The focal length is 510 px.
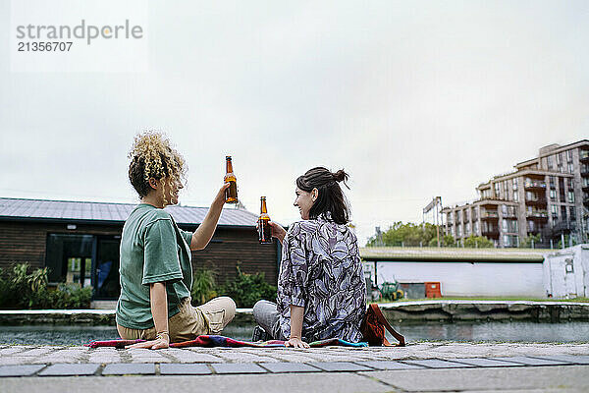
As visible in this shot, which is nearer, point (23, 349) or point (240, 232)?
point (23, 349)

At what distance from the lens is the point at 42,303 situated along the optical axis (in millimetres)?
11234

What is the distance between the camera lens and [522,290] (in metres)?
23.1

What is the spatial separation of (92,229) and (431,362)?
13.3 meters

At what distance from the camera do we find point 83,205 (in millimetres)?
16453

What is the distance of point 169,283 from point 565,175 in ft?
183

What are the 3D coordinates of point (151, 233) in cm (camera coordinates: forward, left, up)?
(256, 72, -19)

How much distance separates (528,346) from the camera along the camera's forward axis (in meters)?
2.80

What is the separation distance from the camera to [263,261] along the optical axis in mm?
14836

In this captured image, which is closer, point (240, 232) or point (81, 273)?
point (240, 232)

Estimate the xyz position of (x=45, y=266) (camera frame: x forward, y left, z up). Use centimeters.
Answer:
(1333, 653, -184)

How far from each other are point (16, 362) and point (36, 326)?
797 cm

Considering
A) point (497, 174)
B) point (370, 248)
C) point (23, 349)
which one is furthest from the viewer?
point (497, 174)

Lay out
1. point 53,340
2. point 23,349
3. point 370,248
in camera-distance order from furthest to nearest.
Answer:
point 370,248 → point 53,340 → point 23,349

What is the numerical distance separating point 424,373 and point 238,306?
39.6 ft

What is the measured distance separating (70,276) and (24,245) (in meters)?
8.03

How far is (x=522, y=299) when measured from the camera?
15.8 meters

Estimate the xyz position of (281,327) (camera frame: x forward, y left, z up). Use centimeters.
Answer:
(308, 8, -79)

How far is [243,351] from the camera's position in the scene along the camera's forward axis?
2336 millimetres

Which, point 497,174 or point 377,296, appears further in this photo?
point 497,174

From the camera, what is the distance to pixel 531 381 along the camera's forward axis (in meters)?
1.45

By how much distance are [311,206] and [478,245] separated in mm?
43213

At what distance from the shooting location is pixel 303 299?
2.97 m
